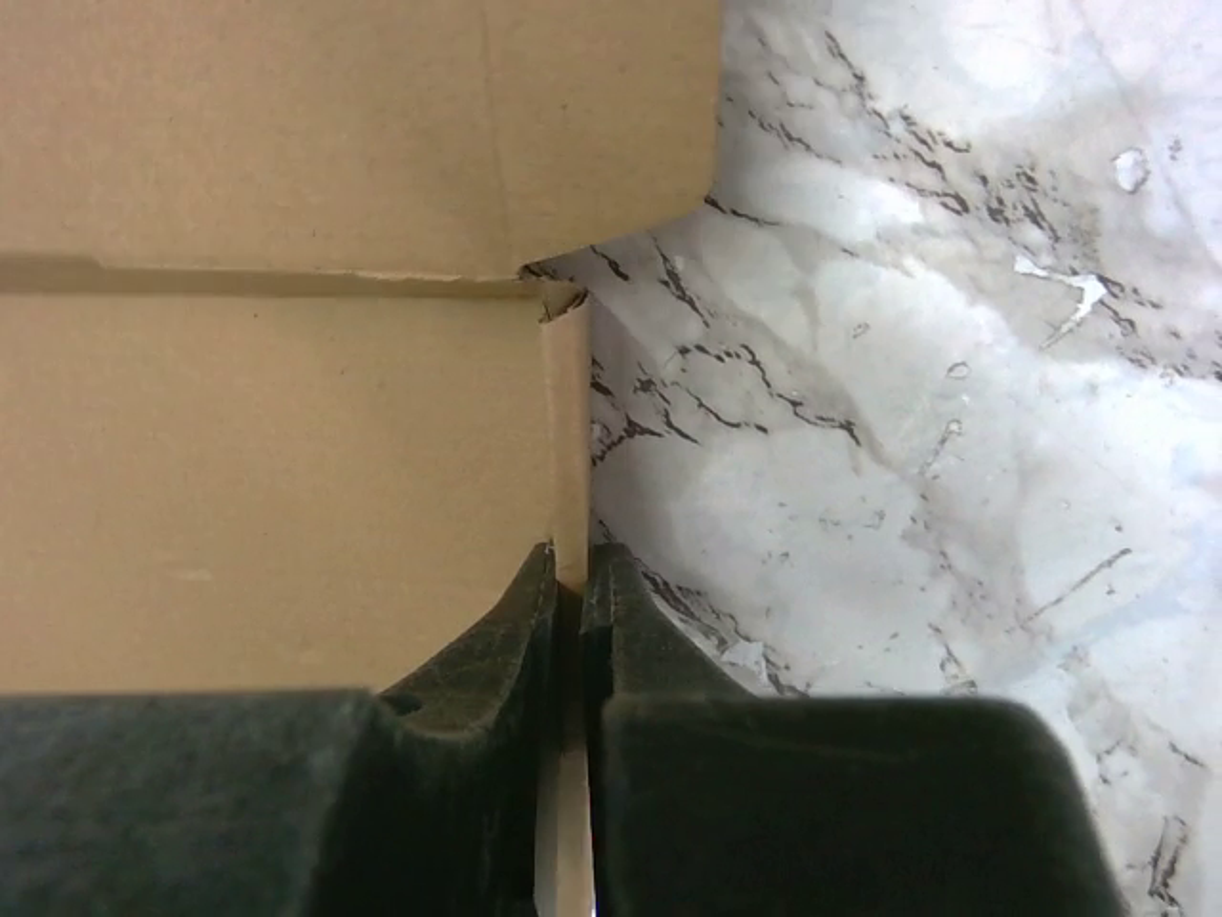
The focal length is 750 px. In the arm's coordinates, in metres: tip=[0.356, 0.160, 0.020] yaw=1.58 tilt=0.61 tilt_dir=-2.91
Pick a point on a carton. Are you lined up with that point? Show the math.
Carton: at (294, 415)
Spot straight below the gripper: (581, 552)
Error right in the picture ≈ -0.057 m
Error up in the picture ≈ 0.027 m
Picture right, in the arm's axes = (cos(yaw), sin(yaw)) = (cos(1.58), sin(1.58)) = (-0.009, 1.000)
Picture up, in the arm's axes = (-sin(yaw), cos(yaw)) = (-1.000, -0.009)
Move = error right × picture right + error up × picture up = -0.057 × (-0.009, 1.000) + 0.027 × (-1.000, -0.009) = (-0.026, -0.057) m
Goal = tip + move = (0.356, 0.160) + (-0.026, -0.057) = (0.330, 0.103) m
Distance to move = √((-0.026)² + (-0.057)²) = 0.063 m
Lined up (within 0.02 m)? 0.063 ≥ 0.02, so no
